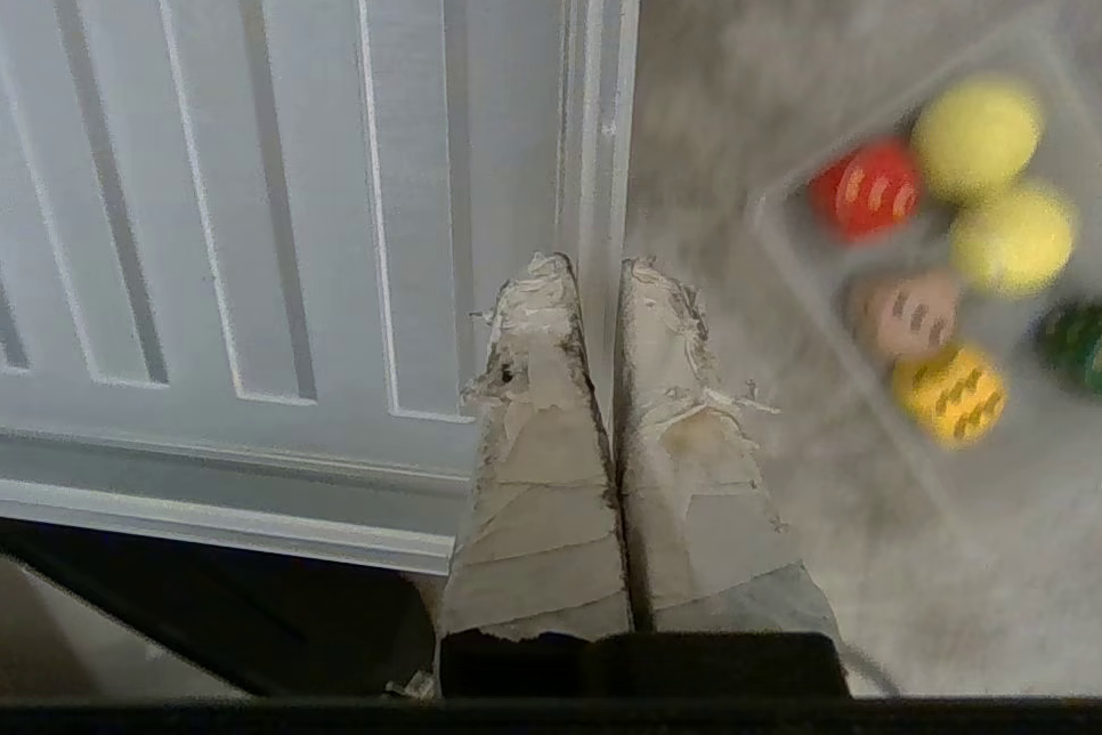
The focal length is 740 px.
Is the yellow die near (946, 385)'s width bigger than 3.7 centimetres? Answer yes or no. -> yes
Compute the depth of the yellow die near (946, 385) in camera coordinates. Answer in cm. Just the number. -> 44.8
